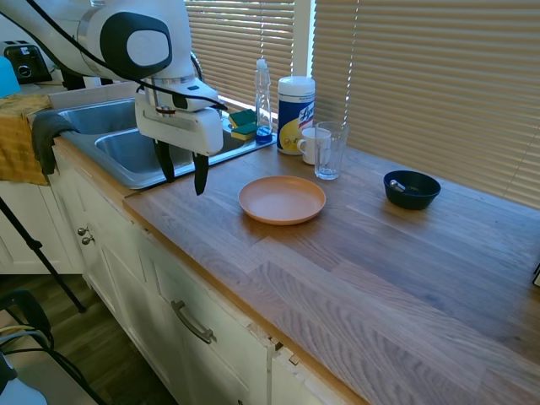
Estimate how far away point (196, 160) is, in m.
0.606
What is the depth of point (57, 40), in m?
0.462
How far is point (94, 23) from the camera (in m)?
0.425
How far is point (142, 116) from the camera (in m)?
0.633
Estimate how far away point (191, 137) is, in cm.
57.4
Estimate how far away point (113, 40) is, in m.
0.422
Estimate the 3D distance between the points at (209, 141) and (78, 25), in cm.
23.2
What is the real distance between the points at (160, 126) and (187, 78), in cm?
11.3
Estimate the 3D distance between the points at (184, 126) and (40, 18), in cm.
23.6
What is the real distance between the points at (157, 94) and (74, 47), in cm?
12.6
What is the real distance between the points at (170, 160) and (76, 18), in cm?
28.7
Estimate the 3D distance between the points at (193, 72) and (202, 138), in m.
0.113
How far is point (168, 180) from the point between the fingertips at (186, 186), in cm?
4.2
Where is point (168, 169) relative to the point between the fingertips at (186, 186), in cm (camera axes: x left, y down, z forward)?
3.6, -3.5, 0.0
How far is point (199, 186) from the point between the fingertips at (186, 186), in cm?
5.4
